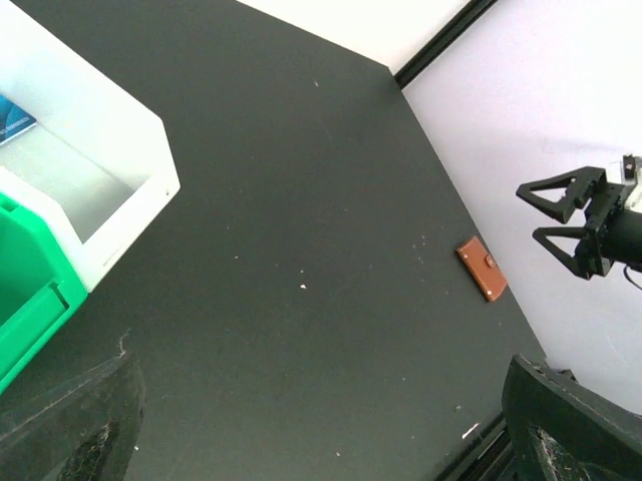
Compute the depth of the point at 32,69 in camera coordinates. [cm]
I'd estimate 28.2 cm.
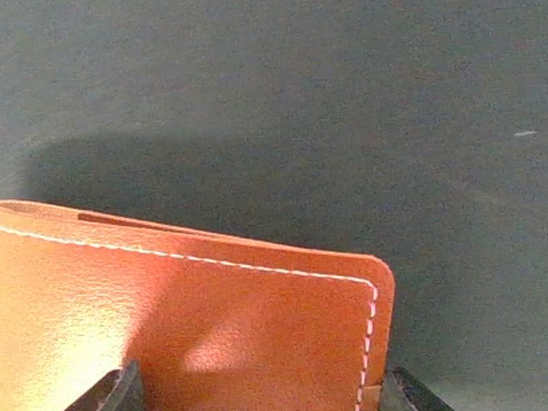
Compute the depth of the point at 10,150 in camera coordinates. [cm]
I'd estimate 11.0 cm.
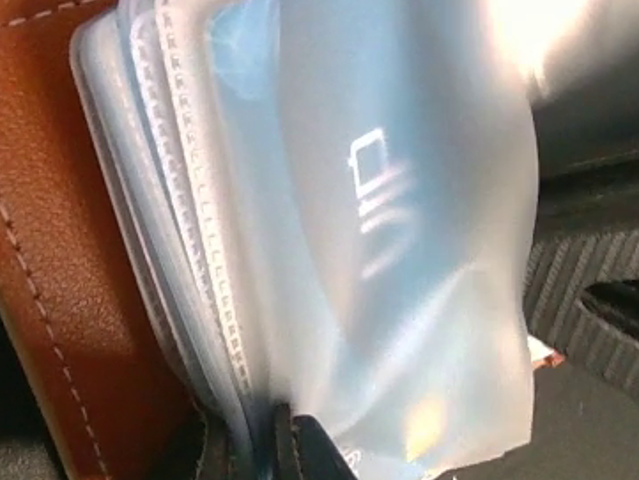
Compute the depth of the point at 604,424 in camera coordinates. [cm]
I'd estimate 20.9 cm.
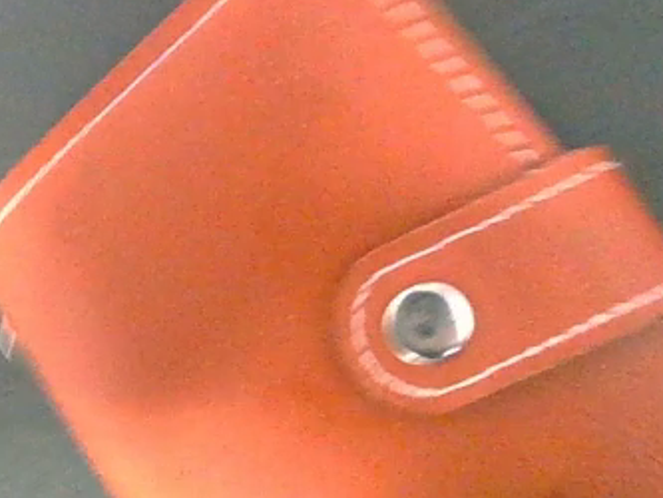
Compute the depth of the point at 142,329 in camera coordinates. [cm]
I'd estimate 10.2 cm.
